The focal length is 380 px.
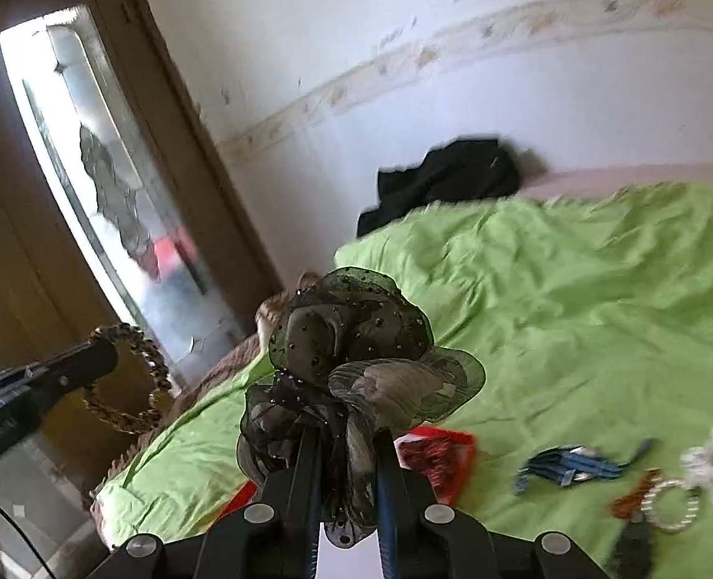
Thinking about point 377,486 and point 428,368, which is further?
point 428,368

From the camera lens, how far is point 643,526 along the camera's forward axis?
0.223m

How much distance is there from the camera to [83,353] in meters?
0.155

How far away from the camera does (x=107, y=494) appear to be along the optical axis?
1.877ft

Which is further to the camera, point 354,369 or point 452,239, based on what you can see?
point 452,239

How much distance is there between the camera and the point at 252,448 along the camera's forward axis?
0.110 metres

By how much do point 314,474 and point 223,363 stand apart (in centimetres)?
86.5

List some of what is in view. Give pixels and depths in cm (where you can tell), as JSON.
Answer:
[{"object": "green bedspread", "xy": [596, 297], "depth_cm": 51.2}, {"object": "red tray", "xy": [449, 439], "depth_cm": 41.0}, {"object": "dark clip", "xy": [628, 553], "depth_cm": 21.1}, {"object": "glass door", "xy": [100, 190]}, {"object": "leopard scrunchie", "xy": [131, 376], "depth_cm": 100.7}, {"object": "pearl bracelet", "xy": [672, 508]}]

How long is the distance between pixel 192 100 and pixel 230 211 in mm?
460

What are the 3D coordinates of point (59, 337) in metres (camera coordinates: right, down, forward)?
(-0.844, 0.105, 0.844)

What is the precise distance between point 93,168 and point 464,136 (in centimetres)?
106.9

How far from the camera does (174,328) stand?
114.7 cm

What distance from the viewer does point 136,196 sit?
41.55 inches

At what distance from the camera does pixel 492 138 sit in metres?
0.791

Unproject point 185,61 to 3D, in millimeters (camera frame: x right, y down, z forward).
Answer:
(-621, -884, 1152)

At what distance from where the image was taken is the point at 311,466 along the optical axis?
0.089 metres

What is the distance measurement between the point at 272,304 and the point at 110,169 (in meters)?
0.705

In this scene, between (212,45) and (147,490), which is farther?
(212,45)
